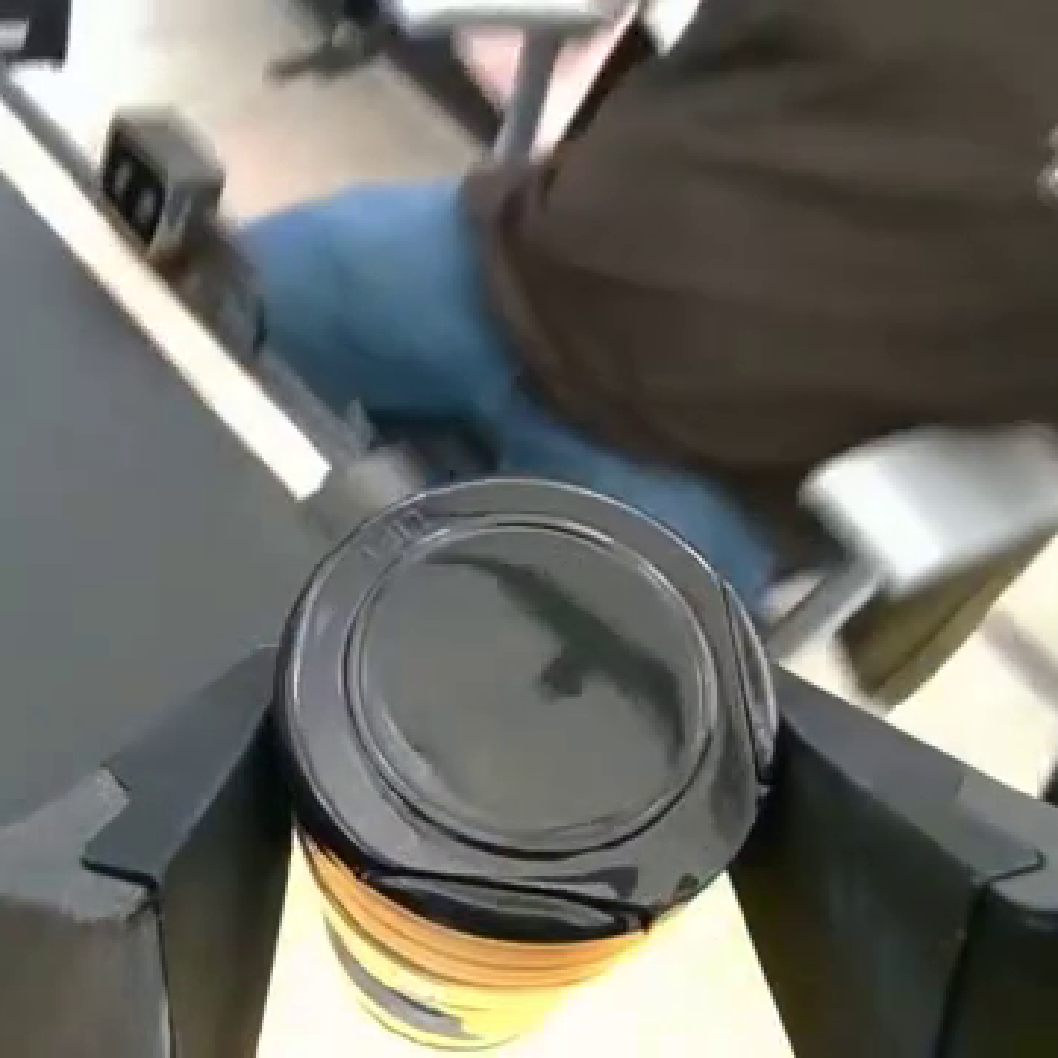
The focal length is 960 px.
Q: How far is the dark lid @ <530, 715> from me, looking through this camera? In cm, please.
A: About 8.2 cm.
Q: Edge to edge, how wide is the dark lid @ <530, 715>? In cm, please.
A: About 4.2 cm.
